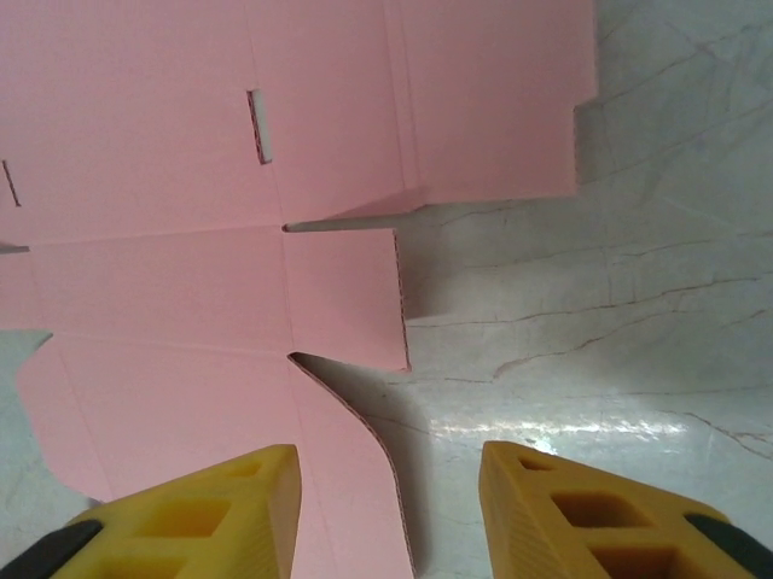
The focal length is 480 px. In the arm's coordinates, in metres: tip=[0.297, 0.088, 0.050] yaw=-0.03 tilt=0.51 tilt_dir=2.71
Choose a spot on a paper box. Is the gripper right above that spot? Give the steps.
Paper box: pixel (182, 182)
Where the gripper would land: (456, 386)
Gap right in the picture: about -0.095 m
Gap up in the picture: about 0.053 m
Picture right, in the arm's axes = (cos(yaw), sin(yaw)) = (cos(-0.03), sin(-0.03)) = (1.000, -0.030)
Picture up, in the arm's axes = (-sin(yaw), cos(yaw)) = (0.030, 1.000)
Move = gap right * picture right + gap up * picture up = -0.095 * (1.000, -0.030) + 0.053 * (0.030, 1.000) = (-0.093, 0.056) m
New position = tip + move = (0.297, 0.088) + (-0.093, 0.056) = (0.204, 0.144) m
Length of the move = sqrt((-0.093)^2 + 0.056^2) = 0.109 m
Lined up (within 0.02 m)? 0.109 >= 0.02, so no
